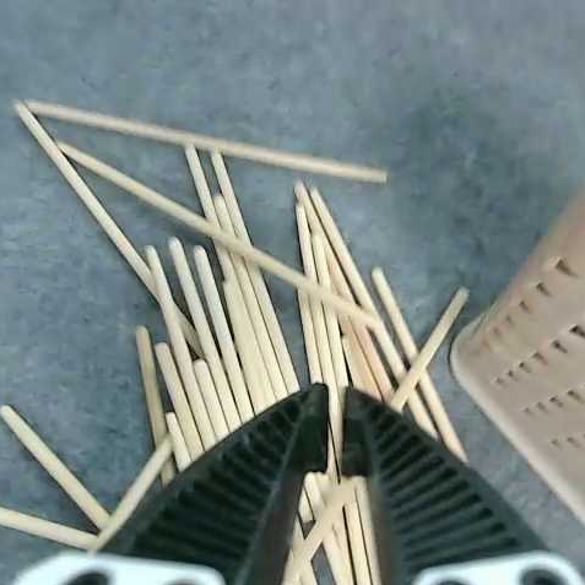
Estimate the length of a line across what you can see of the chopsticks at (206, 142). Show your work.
Real size ~ 19.3 cm
Endpoints: (22, 105), (385, 179)
Apparent size = sqrt((385 - 22)**2 + (179 - 105)**2) = 370 px
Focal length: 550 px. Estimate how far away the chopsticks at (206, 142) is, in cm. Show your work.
Distance from the camera = focal length * real size / apparent size = 550 * 19.3 / 370 = 28.7 cm
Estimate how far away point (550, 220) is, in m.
0.289
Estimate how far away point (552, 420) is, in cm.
20.0
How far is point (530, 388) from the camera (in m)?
0.199
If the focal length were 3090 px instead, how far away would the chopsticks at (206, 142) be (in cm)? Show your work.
Distance from the camera = focal length * real size / apparent size = 3090 * 19.3 / 370 = 161.2 cm
